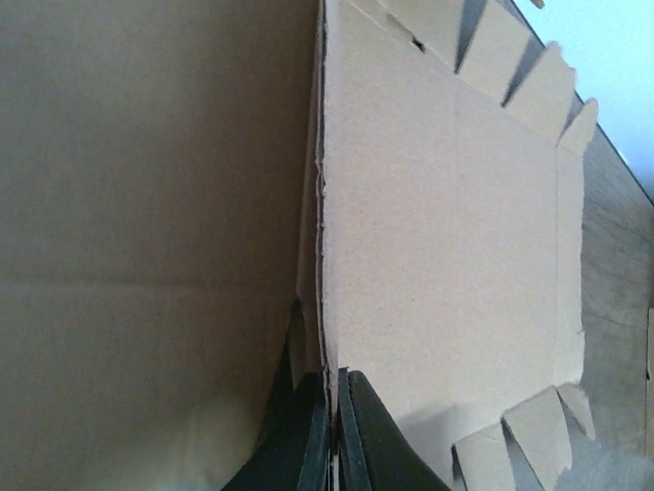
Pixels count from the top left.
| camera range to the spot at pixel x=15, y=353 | 3 in |
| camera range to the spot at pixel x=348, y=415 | 3 in |
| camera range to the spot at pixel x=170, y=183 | 4 in |
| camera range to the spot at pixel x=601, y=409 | 14 in |
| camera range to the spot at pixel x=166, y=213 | 4 in |
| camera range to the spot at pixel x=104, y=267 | 4 in |
